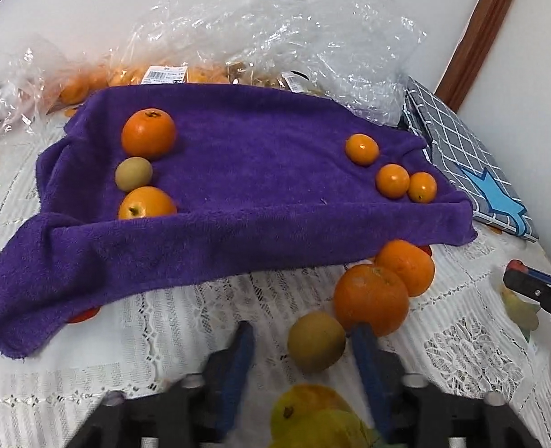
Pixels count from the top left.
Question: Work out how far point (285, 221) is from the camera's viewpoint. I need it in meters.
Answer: 0.139 meters.

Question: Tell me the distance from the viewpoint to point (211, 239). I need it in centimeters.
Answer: Somewhere near 12.7 centimeters.

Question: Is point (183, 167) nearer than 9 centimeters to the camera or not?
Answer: no

